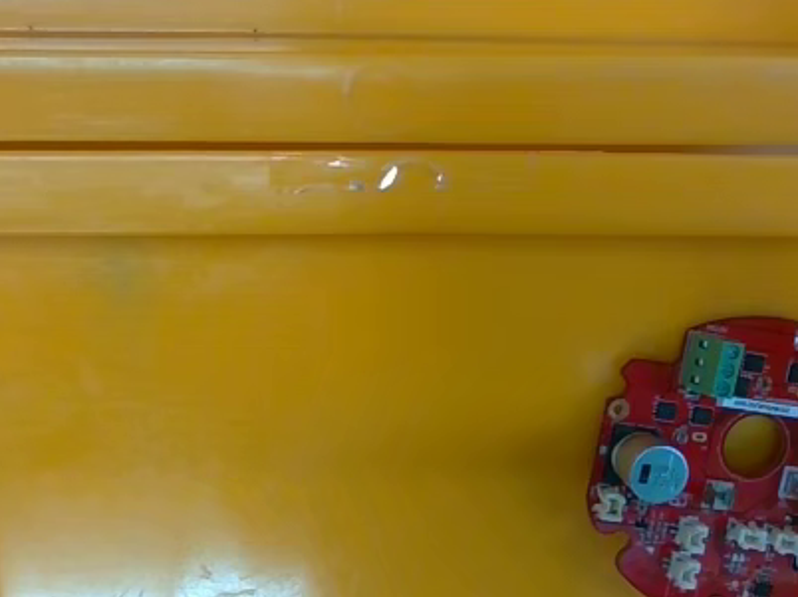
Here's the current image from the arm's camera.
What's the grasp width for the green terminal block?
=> 1.6 cm
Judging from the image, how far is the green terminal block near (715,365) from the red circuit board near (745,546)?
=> 5.6 cm
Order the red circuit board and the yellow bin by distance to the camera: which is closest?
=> The yellow bin
